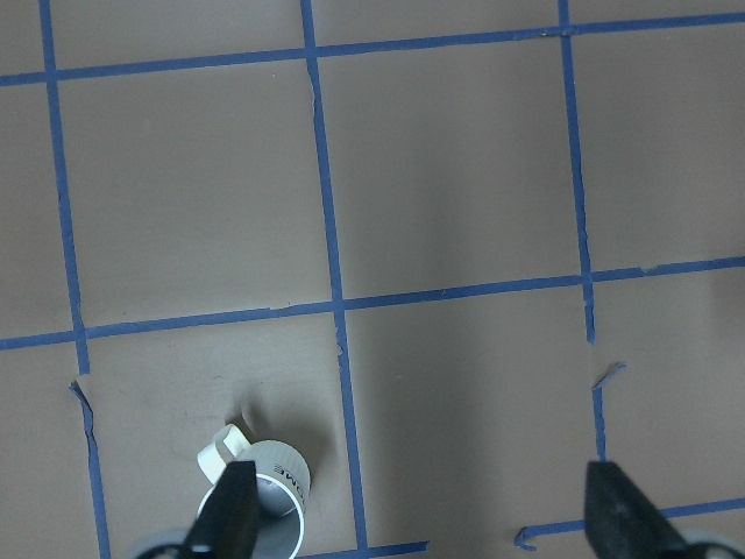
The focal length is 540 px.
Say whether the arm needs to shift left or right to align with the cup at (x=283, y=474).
left
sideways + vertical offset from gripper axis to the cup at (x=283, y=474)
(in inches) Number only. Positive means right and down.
-3.5, 5.1
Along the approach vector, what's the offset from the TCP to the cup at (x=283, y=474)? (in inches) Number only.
10.4
